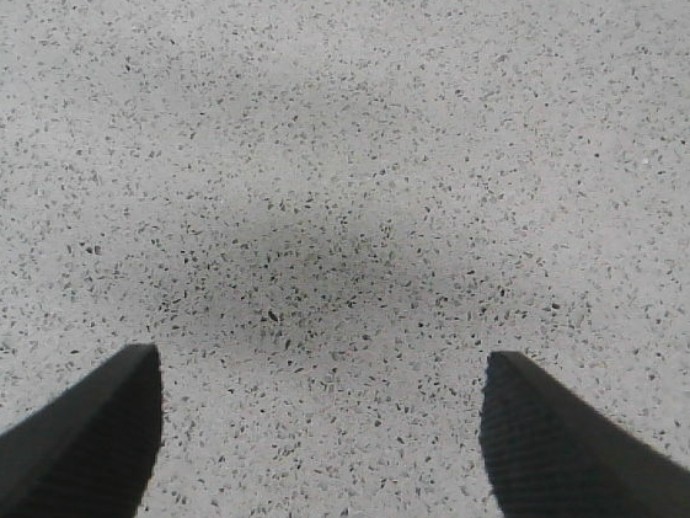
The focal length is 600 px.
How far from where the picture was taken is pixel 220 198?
271 mm

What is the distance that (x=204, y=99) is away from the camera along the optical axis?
0.937ft

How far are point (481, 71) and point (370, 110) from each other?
57 millimetres

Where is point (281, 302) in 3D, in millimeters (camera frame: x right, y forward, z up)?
(-27, 257, -18)

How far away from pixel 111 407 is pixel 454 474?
0.581ft

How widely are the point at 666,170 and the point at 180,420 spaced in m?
0.238

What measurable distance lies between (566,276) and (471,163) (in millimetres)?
65

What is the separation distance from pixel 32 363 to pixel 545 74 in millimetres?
264

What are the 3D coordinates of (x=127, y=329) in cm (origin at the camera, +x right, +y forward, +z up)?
(-9.1, 25.2, -2.9)

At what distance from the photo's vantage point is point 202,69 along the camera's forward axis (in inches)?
11.43

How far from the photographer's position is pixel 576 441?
84mm

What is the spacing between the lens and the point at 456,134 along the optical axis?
28.3cm

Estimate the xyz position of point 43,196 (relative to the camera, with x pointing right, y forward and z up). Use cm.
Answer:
(-13.5, 26.9, 2.8)

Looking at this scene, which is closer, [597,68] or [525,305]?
[525,305]

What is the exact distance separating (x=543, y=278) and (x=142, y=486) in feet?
0.653

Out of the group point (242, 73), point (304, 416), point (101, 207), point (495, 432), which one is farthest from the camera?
point (242, 73)

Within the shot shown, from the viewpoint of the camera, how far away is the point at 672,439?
24.5cm

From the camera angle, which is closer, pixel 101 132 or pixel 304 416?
pixel 304 416

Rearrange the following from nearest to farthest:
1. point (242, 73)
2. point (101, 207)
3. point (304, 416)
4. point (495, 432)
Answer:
point (495, 432) < point (304, 416) < point (101, 207) < point (242, 73)

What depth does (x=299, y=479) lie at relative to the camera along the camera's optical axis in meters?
0.236

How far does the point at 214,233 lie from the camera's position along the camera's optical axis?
0.872ft

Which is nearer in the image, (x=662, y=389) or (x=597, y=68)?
(x=662, y=389)

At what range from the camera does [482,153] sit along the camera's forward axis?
11.04 inches
